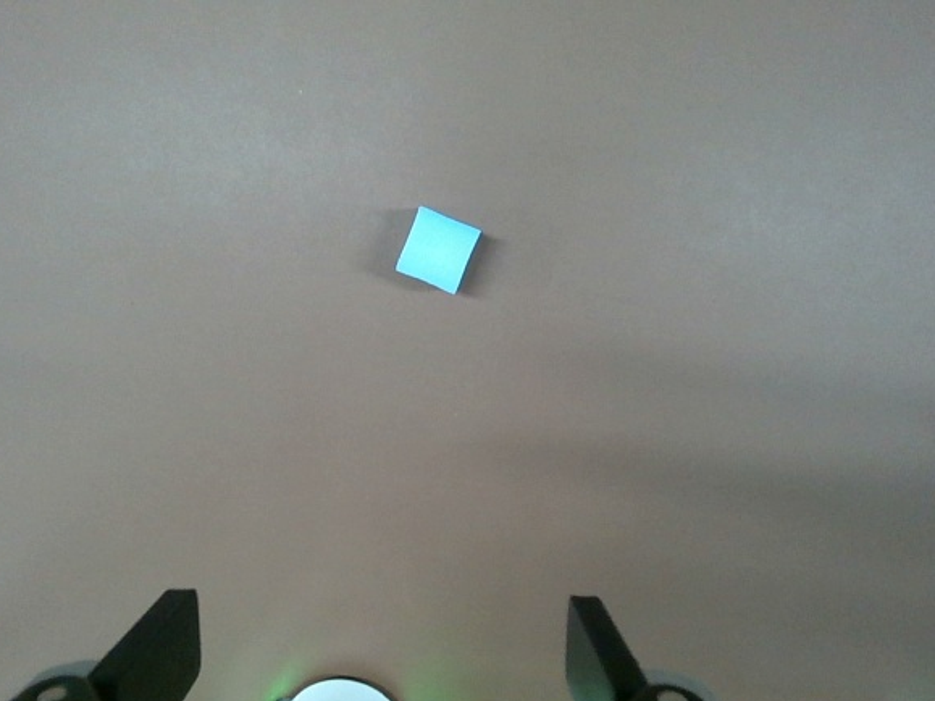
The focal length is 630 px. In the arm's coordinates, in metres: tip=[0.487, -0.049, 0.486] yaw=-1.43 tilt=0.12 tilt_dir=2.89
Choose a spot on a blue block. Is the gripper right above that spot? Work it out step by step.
Blue block: at (438, 249)
Spot straight below the gripper: (436, 358)
Error right in the image ≈ 0.005 m
Error up in the image ≈ 0.107 m
Image right, in the arm's axes = (cos(yaw), sin(yaw)) = (cos(-1.43), sin(-1.43)) = (0.140, -0.990)
Image up, in the arm's axes = (-sin(yaw), cos(yaw)) = (0.990, 0.140)
Move = error right · image right + error up · image up = 0.005 · (0.140, -0.990) + 0.107 · (0.990, 0.140) = (0.107, 0.010) m
Target = tip + move = (0.487, -0.049) + (0.107, 0.010) = (0.594, -0.039) m
Length of the move = √(0.107² + 0.010²) = 0.107 m
Lined up (within 0.02 m)? 0.107 ≥ 0.02, so no
